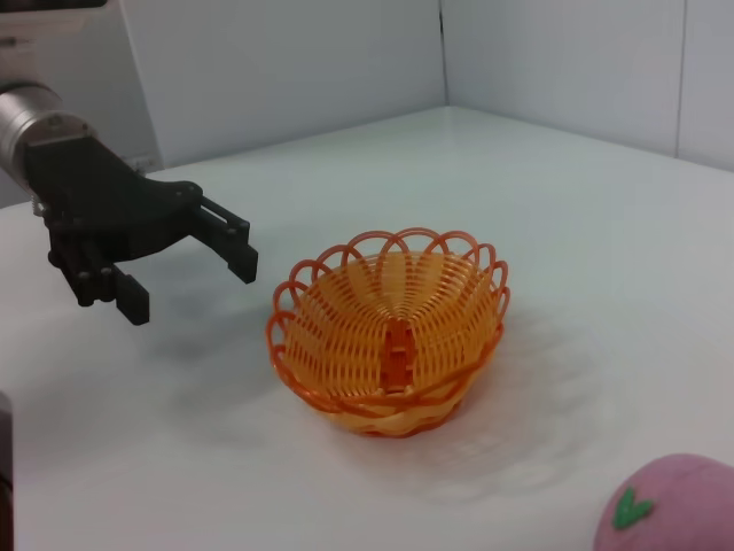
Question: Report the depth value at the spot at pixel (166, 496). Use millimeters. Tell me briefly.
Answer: The range from the camera to the spot at pixel (166, 496) is 298 mm.

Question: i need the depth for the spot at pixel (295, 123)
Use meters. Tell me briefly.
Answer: The spot at pixel (295, 123) lies at roughly 0.913 m from the camera.

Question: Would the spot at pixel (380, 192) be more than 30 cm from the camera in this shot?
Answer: yep

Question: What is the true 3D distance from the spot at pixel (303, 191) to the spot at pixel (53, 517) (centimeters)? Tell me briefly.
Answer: distance from the spot at pixel (303, 191) to the spot at pixel (53, 517) is roughly 44.2 cm

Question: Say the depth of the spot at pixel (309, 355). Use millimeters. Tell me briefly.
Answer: The camera is separated from the spot at pixel (309, 355) by 353 mm.

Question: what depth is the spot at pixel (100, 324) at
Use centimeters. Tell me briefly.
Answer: The camera is separated from the spot at pixel (100, 324) by 46.4 cm.

